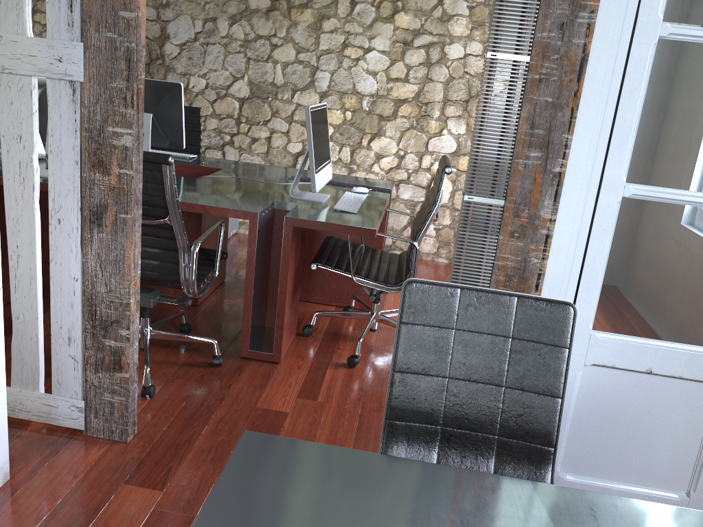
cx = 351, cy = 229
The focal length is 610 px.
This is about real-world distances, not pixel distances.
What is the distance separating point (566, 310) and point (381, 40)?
3456mm

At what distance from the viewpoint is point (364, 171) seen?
15.7 feet

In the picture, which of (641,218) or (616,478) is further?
(616,478)

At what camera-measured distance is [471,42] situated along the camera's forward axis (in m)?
4.45

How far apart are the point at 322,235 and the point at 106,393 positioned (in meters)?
1.69

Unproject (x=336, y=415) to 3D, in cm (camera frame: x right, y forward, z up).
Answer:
(-6, 256, -78)

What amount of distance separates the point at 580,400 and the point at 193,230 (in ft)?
7.35

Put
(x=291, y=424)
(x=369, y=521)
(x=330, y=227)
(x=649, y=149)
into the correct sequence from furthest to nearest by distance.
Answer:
1. (x=330, y=227)
2. (x=291, y=424)
3. (x=649, y=149)
4. (x=369, y=521)

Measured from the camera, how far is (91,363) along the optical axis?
7.10ft

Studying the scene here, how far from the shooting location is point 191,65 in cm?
476

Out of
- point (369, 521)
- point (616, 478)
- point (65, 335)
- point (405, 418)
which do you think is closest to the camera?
point (369, 521)

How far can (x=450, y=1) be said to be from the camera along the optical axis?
173 inches

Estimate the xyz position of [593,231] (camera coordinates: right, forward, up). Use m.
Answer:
(0.69, 1.74, -0.01)

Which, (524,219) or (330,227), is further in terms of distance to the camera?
(330,227)

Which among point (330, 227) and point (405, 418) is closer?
point (405, 418)

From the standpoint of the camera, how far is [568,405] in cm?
187

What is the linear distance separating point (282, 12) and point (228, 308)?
2.35 meters

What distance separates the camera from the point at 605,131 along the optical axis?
167 cm

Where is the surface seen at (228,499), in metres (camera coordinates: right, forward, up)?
(-0.21, 1.06, -0.47)

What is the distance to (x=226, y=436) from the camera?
7.64 feet

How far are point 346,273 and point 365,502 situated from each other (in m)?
1.87

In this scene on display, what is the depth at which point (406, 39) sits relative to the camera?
14.8 feet

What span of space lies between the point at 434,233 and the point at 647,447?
9.88 feet
